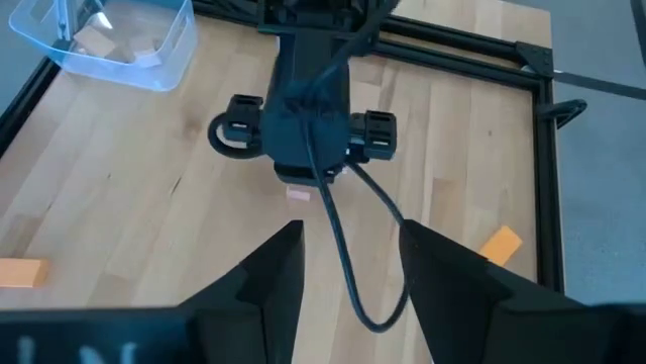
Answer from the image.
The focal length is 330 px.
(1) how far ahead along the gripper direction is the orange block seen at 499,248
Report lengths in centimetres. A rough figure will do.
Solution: About 27 centimetres.
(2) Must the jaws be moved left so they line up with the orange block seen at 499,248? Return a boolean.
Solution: False
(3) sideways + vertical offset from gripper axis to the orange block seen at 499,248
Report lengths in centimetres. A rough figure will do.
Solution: 22 centimetres right, 17 centimetres down.
